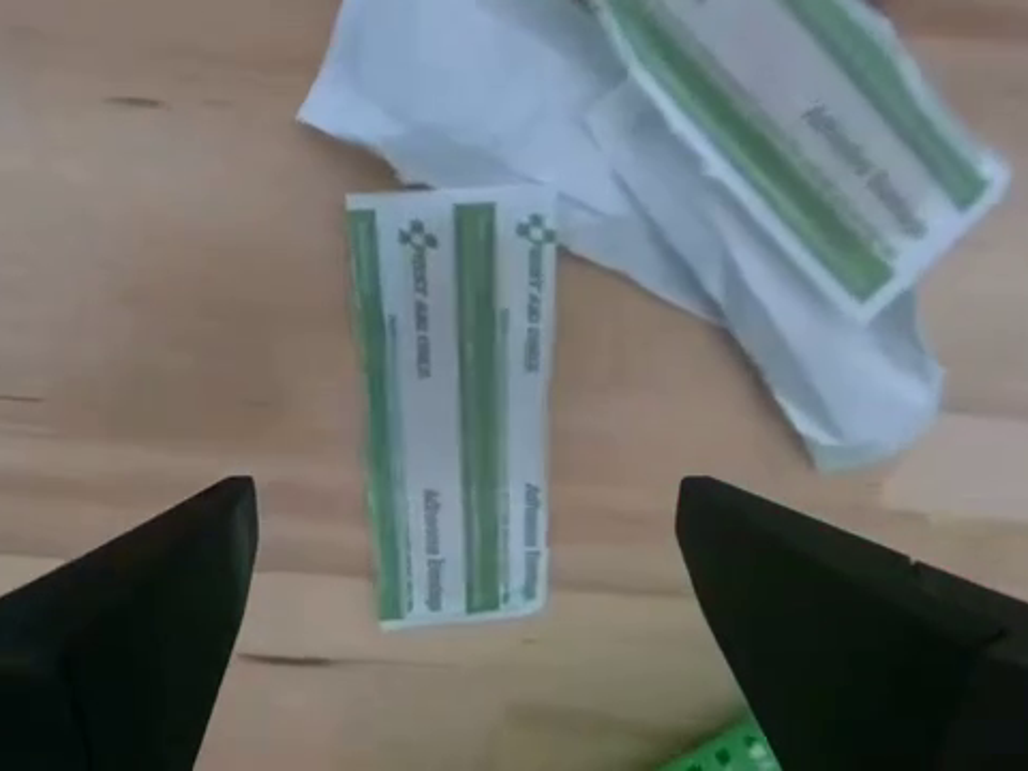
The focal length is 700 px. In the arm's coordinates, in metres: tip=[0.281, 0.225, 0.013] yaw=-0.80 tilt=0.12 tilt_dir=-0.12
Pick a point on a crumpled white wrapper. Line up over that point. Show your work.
Crumpled white wrapper: at (750, 300)
Spot straight below the gripper: (456, 461)
Gap right in the image ~ 0.050 m
Gap up in the image ~ 0.031 m
Image right, in the arm's axes = (cos(yaw), sin(yaw)) = (cos(-0.80), sin(-0.80)) = (0.697, -0.717)
Image up, in the arm's axes = (-sin(yaw), cos(yaw)) = (0.717, 0.697)
Move = gap right * image right + gap up * image up = 0.050 * (0.697, -0.717) + 0.031 * (0.717, 0.697) = (0.057, -0.014) m
Target = tip + move = (0.281, 0.225) + (0.057, -0.014) = (0.338, 0.211) m
Length of the move = sqrt(0.057**2 + (-0.014)**2) = 0.059 m
Lined up to begin with (within 0.02 m)? 0.059 >= 0.02, so no
